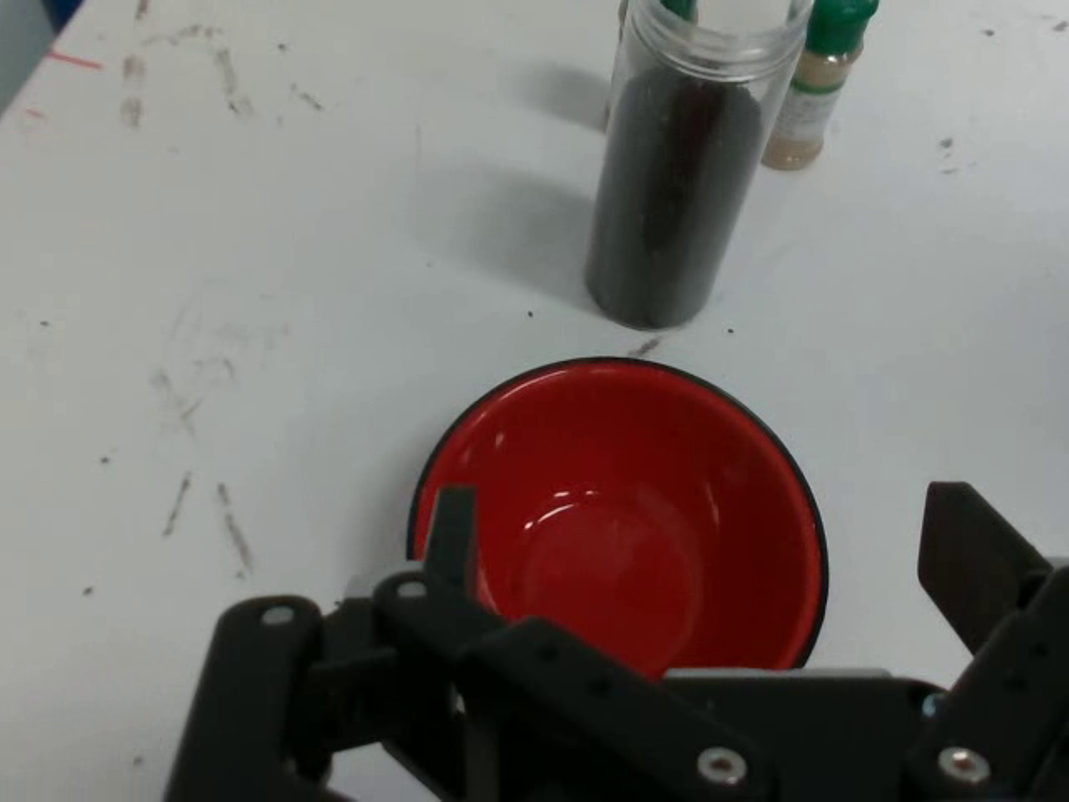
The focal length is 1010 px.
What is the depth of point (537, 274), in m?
0.503
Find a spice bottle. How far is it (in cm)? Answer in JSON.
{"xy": [814, 87], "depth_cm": 49.3}
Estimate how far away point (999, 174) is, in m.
0.546
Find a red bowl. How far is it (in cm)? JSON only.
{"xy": [620, 510], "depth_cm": 43.3}
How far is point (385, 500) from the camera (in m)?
0.441
